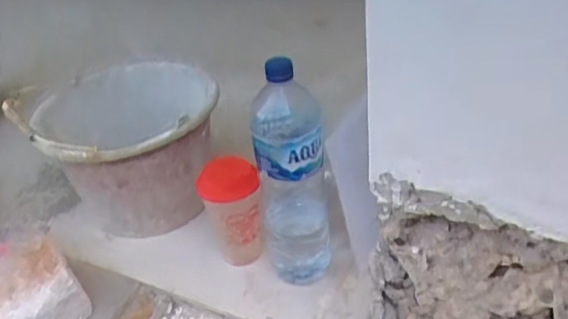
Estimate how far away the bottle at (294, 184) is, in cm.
72.9
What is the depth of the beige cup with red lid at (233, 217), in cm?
79.4
